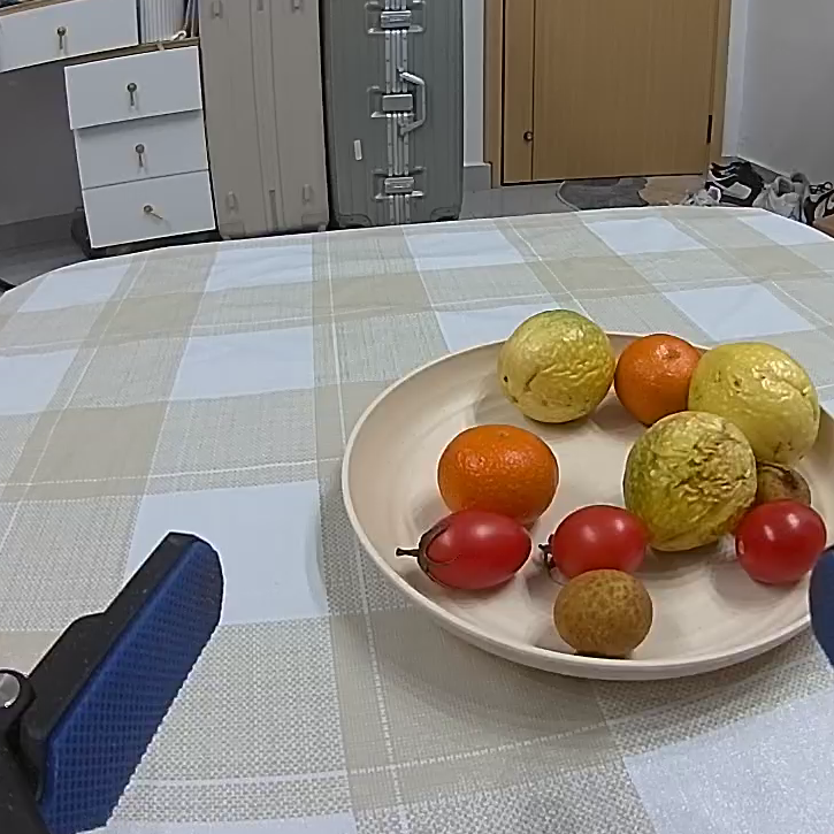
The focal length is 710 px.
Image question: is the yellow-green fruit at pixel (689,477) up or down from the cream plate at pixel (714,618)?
Up.
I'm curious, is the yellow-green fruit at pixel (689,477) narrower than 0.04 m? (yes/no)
No.
